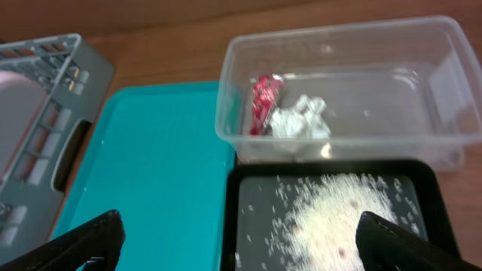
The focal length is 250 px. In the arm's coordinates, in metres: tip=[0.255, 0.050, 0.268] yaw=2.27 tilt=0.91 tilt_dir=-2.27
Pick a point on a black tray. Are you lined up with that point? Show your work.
Black tray: pixel (410, 168)
Going straight down, the gripper lands at: (282, 246)
Error right in the picture: about 0.178 m
Error up in the picture: about 0.093 m
Picture right, in the arm's axes = (cos(yaw), sin(yaw)) = (cos(2.27), sin(2.27)) = (-0.644, 0.765)
Picture up, in the arm's axes = (-sin(yaw), cos(yaw)) = (-0.765, -0.644)
Move = error right * picture right + error up * picture up = 0.178 * (-0.644, 0.765) + 0.093 * (-0.765, -0.644) = (-0.186, 0.076) m
New position = tip + move = (0.255, 0.050) + (-0.186, 0.076) = (0.069, 0.126) m
Length of the move = sqrt((-0.186)^2 + 0.076^2) = 0.201 m
Lined up (within 0.02 m)? 0.201 >= 0.02, so no
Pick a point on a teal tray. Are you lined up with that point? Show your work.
Teal tray: pixel (158, 162)
Going straight down, the gripper lands at: (282, 246)
Error right in the picture: about -0.216 m
Error up in the picture: about 0.140 m
Picture right, in the arm's axes = (cos(yaw), sin(yaw)) = (cos(2.27), sin(2.27)) = (-0.644, 0.765)
Picture up, in the arm's axes = (-sin(yaw), cos(yaw)) = (-0.765, -0.644)
Move = error right * picture right + error up * picture up = -0.216 * (-0.644, 0.765) + 0.140 * (-0.765, -0.644) = (0.032, -0.255) m
New position = tip + move = (0.255, 0.050) + (0.032, -0.255) = (0.287, -0.205) m
Length of the move = sqrt(0.032^2 + (-0.255)^2) = 0.257 m
Lined up (within 0.02 m)? 0.257 >= 0.02, so no
